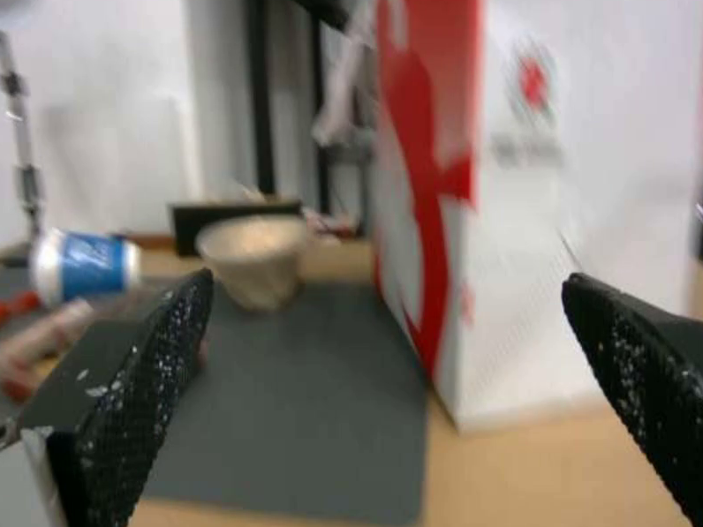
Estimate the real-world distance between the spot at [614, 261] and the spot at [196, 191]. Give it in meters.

0.778 m.

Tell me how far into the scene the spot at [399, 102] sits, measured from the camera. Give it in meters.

0.367 m.

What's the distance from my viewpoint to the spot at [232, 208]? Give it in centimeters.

76.9 cm.

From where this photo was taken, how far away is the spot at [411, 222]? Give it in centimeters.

37.3 cm.

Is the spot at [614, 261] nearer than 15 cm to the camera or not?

Nope.

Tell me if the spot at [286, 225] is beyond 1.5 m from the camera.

Nope.

